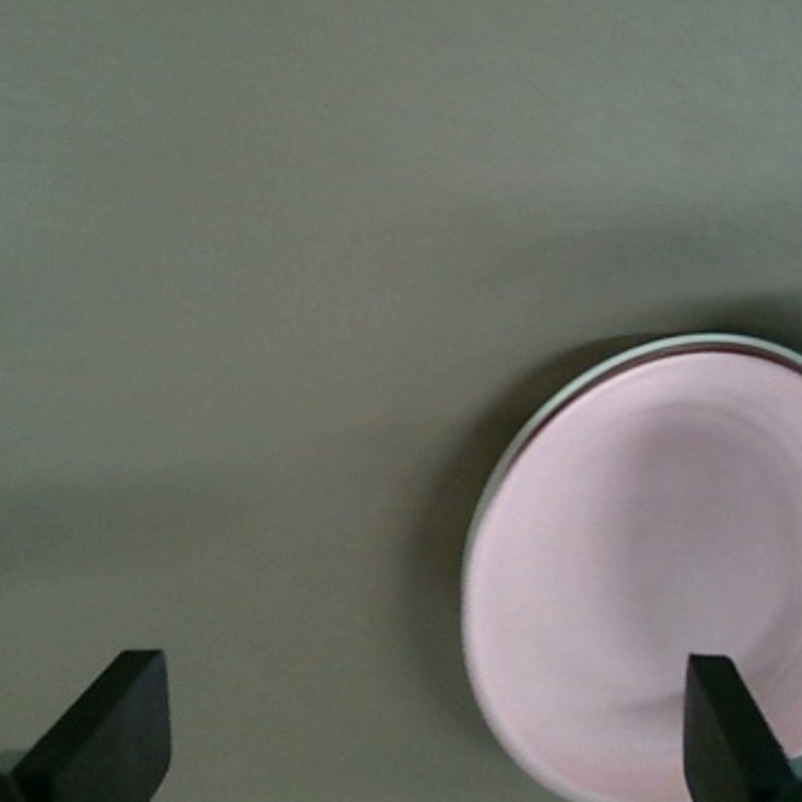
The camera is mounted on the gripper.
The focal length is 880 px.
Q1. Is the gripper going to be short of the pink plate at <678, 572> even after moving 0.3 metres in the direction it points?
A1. No

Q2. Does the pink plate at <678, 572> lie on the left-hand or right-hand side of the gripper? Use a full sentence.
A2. In this image, the pink plate at <678, 572> sits on the gripper's right.

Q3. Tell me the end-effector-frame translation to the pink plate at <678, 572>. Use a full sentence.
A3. The TCP reaches the pink plate at <678, 572> after a tool-frame translation of 0.094 metres to the right, 0.040 metres down and 0.208 metres forward.

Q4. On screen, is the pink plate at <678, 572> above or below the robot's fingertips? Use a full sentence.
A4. The pink plate at <678, 572> appears above the robot's fingertips in the camera image.

